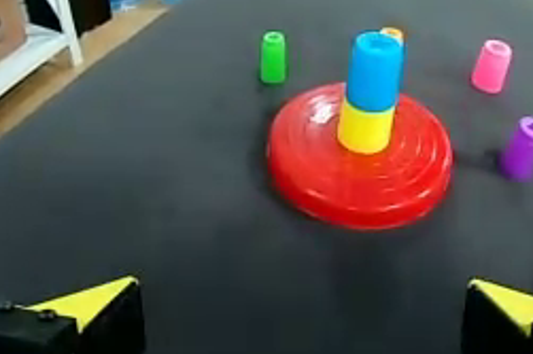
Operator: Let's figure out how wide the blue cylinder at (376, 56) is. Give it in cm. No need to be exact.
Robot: Just about 4 cm.
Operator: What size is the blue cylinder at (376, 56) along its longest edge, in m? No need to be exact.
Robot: About 0.07 m.
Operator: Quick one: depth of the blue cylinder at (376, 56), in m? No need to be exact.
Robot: The blue cylinder at (376, 56) sits about 0.33 m away.
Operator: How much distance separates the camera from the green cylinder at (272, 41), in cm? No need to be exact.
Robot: The camera is 48 cm from the green cylinder at (272, 41).
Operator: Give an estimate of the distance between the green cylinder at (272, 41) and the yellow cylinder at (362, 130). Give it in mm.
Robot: approx 159 mm
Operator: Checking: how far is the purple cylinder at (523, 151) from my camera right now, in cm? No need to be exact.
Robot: I'd estimate 39 cm.
